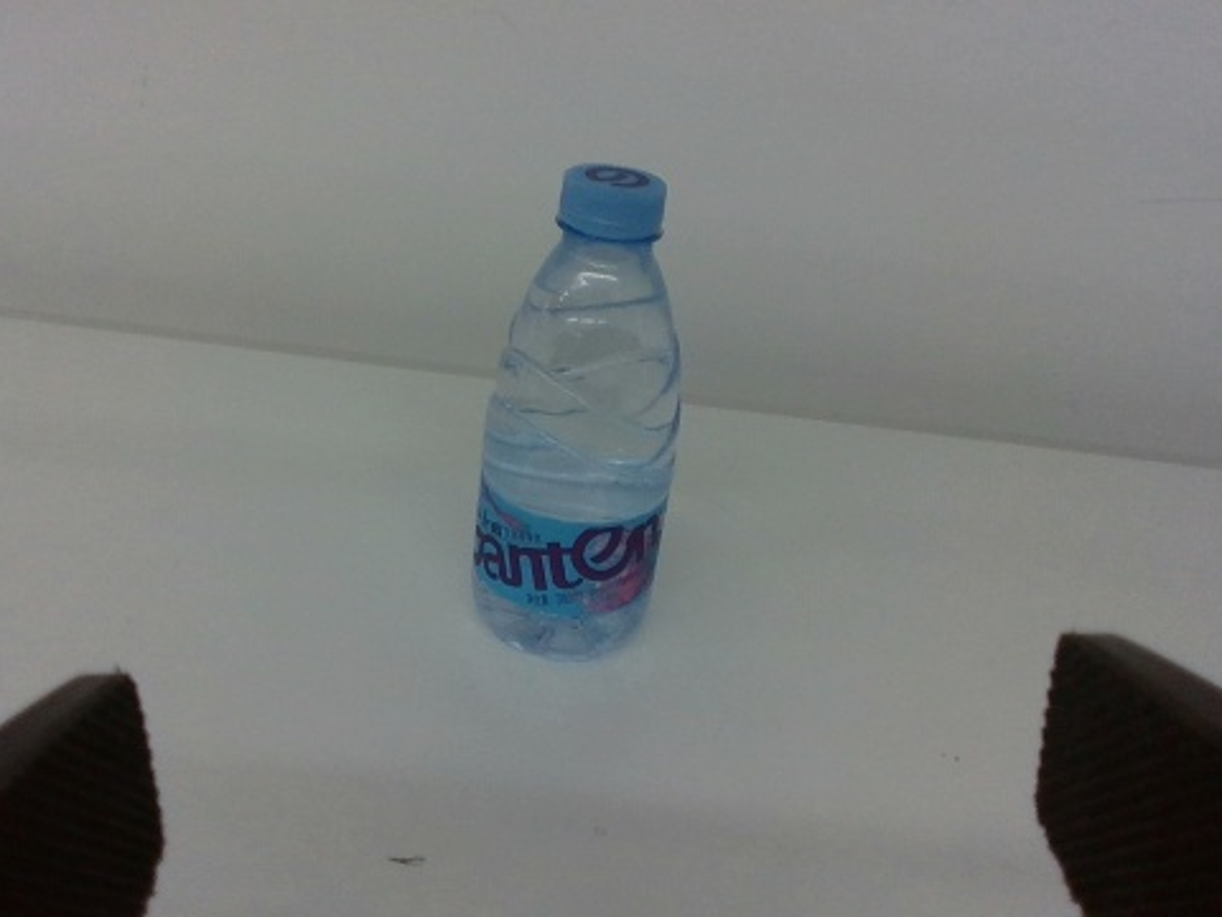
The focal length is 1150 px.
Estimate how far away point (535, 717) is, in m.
0.383
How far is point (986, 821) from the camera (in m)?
0.368
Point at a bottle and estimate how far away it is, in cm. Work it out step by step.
Location: (584, 416)
Edges: (555, 655), (612, 167)
Span in pixels = √((612 − 555)² + (655 − 167)²) = 491 px
Physical span ≈ 15.8 cm
Distance from the camera = focal length × physical span ÷ span in pixels = 1150 × 15.8 ÷ 491 = 37.0 cm
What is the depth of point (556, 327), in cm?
34.1
